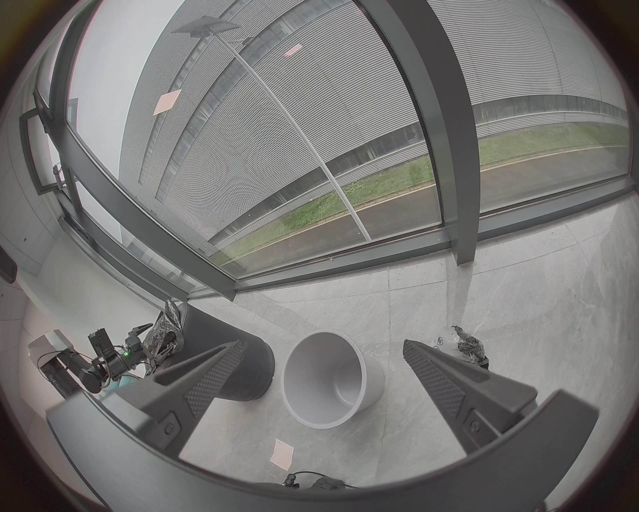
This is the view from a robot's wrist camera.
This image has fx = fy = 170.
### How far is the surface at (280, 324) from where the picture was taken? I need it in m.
About 0.832 metres

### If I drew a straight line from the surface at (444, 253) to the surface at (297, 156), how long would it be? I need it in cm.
About 60.6 centimetres

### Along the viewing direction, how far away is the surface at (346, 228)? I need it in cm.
About 68.8 centimetres

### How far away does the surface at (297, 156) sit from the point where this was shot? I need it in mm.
About 484 millimetres

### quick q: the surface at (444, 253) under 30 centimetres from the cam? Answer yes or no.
No

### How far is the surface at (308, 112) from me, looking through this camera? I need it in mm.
About 375 millimetres

